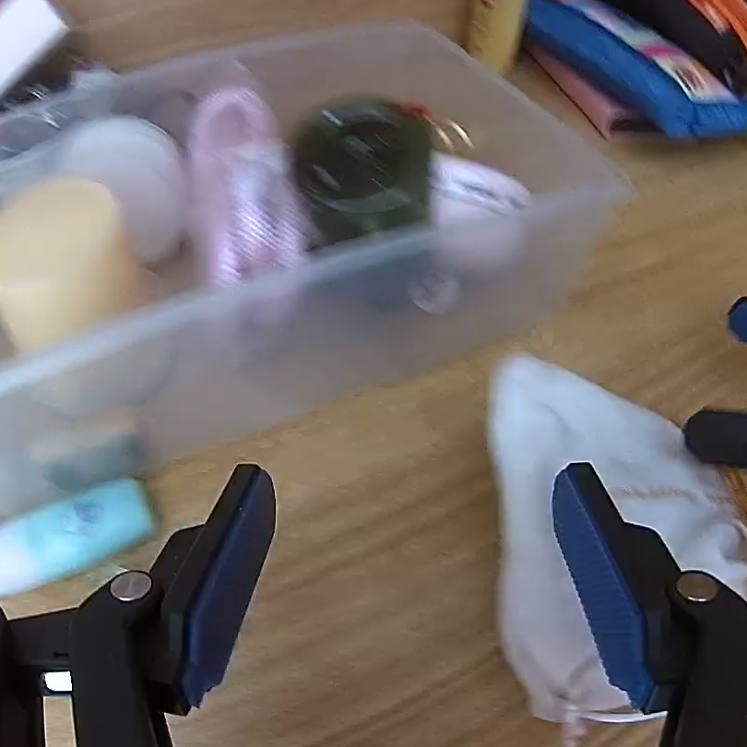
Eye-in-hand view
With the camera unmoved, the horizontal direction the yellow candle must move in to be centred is right.
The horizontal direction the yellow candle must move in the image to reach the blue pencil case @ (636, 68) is right.
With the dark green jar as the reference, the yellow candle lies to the left in the picture.
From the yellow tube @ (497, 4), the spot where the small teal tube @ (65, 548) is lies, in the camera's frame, 168 millimetres to the left, 297 millimetres down and 200 millimetres back.
